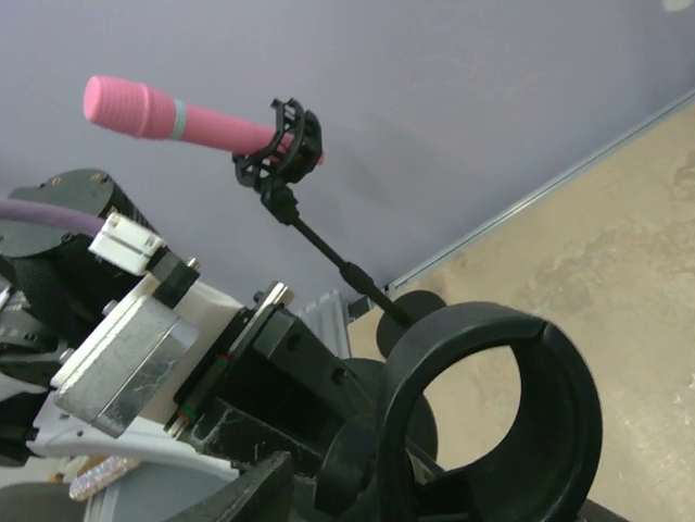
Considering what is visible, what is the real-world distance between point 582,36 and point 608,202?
19.6 cm

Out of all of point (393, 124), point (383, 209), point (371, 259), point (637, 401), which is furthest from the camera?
point (371, 259)

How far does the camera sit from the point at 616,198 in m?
0.457

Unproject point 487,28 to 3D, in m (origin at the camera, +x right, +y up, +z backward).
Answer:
(0.149, 0.247, -0.489)

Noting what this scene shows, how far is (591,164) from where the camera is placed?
0.490 meters

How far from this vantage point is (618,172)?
1.531 feet

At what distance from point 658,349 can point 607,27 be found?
0.360 metres

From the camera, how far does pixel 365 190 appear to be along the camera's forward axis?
1.912ft

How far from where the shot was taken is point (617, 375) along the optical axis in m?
0.394

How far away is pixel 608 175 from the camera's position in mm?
472

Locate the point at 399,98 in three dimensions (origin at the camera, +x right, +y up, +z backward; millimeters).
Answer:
(58, 178, -516)

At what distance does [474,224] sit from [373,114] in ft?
0.593

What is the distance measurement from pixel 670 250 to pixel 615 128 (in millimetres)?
159

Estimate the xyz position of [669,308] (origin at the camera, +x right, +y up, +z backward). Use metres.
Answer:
(0.285, -0.042, -0.387)

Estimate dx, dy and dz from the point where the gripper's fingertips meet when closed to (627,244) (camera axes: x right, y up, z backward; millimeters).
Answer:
(259, 45, -286)

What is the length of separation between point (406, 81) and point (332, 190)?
15.3 cm

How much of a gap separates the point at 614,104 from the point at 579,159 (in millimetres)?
73

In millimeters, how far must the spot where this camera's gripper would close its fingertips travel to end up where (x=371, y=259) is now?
501

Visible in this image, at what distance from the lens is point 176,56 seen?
0.447 metres

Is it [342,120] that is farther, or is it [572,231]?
[342,120]

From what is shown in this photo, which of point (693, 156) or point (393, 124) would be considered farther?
point (393, 124)

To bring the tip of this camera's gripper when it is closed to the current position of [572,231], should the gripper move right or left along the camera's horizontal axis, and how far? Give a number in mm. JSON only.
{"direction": "right", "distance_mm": 223}

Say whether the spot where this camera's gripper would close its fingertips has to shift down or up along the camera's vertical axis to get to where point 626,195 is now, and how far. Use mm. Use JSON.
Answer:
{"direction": "up", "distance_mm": 96}

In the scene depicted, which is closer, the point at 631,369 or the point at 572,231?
the point at 631,369

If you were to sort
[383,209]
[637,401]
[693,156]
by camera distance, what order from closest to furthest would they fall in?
[637,401], [693,156], [383,209]

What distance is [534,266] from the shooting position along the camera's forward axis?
0.488 metres

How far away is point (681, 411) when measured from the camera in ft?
1.162
